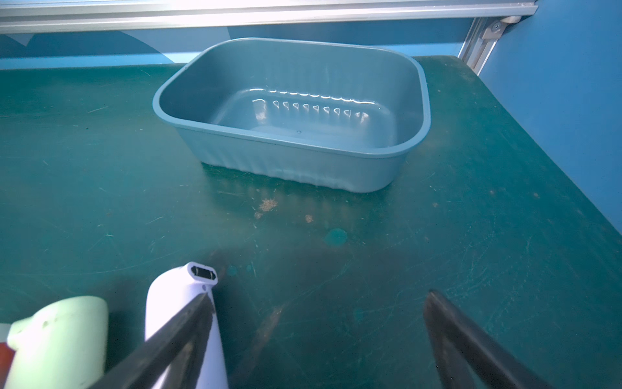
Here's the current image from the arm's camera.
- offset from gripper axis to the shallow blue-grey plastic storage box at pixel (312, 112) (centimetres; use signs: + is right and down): (-0.3, -4.2)
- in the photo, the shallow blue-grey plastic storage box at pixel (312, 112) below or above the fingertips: above
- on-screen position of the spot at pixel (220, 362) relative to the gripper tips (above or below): below
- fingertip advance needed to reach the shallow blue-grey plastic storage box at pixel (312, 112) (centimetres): 24.4
